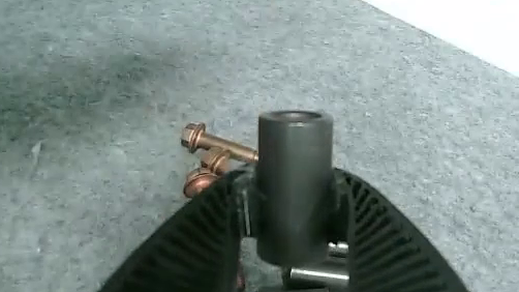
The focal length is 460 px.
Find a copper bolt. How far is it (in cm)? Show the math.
Location: (196, 139)
Opposite edges: (182, 135), (250, 147)
Size in pixels = √((250 − 182)² + (147 − 135)²) = 69 px
Actual size ≈ 4.2 cm
Depth = focal length × actual size / size in pixels = 460 × 4.2 / 69 = 28.0 cm
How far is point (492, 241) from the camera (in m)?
0.279
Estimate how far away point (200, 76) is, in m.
0.363
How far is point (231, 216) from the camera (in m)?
0.106
